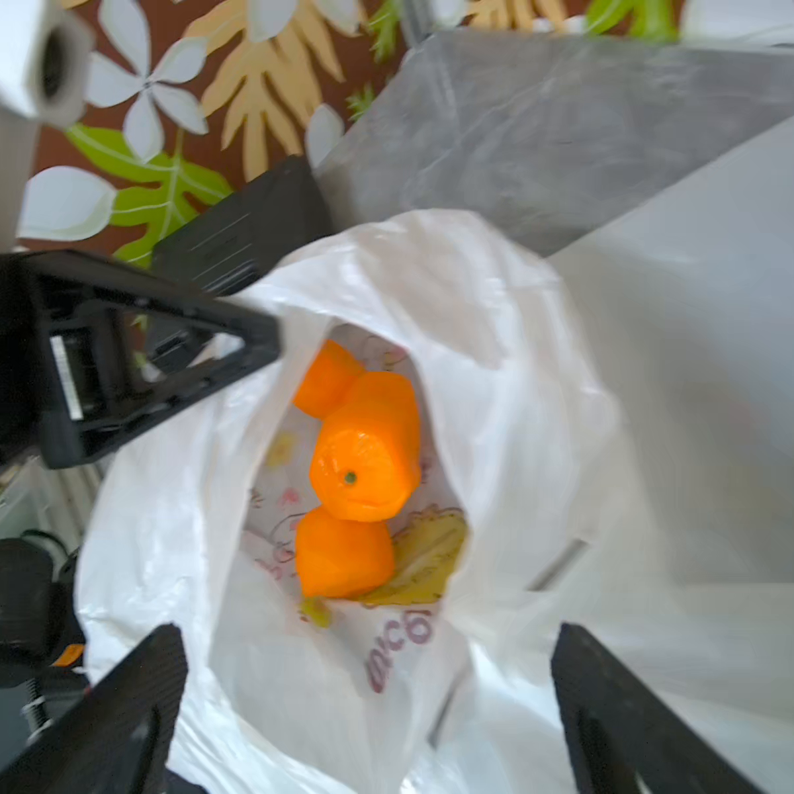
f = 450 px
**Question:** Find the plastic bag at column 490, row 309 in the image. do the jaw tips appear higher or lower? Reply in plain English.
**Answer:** In the image, the jaw tips appear lower than the plastic bag at column 490, row 309.

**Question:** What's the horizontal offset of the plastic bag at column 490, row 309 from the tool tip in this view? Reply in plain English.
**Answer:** I need to move sideways to line up with the plastic bag at column 490, row 309, and the move is 4.8 centimetres right.

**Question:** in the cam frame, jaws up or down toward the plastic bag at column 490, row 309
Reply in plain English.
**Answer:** For the jaws to point directly at the plastic bag at column 490, row 309, the camera frame direction is up.

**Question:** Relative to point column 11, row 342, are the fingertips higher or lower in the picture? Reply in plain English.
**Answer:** In the picture, the fingertips appear lower than point column 11, row 342.

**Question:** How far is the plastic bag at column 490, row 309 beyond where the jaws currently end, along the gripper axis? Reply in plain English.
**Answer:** In the gripper's forward direction, the gap from the tips to the plastic bag at column 490, row 309 measures 11.1 centimetres.

